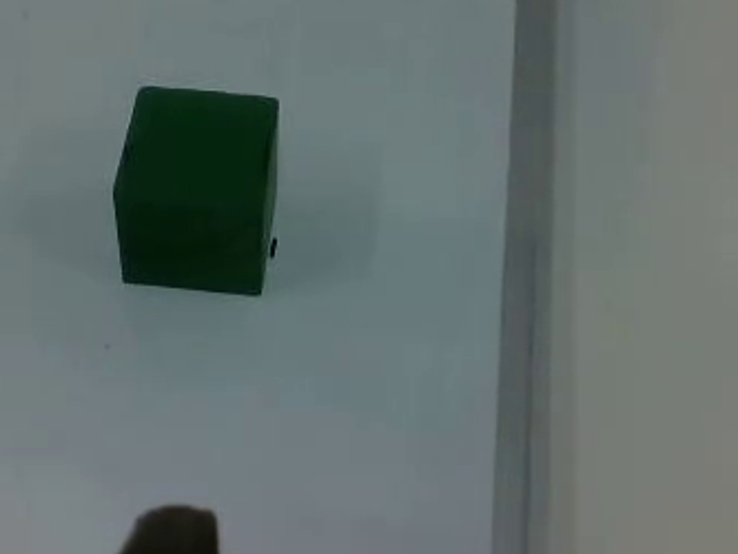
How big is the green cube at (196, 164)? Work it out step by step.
Real span ≈ 6.7 cm
Edge pixels: (185, 286), (204, 92)
Span in the image = sqrt((204 - 185)^2 + (286 - 92)^2) = 195 px
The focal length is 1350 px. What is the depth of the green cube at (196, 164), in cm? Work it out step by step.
Distance from the camera = focal length * real span / span in the image = 1350 * 6.7 / 195 = 46.4 cm
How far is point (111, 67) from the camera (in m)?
0.54
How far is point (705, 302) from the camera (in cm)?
47.2
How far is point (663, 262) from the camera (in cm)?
48.3
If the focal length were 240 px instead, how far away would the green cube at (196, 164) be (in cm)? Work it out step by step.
Distance from the camera = focal length * real span / span in the image = 240 * 6.7 / 195 = 8.2 cm
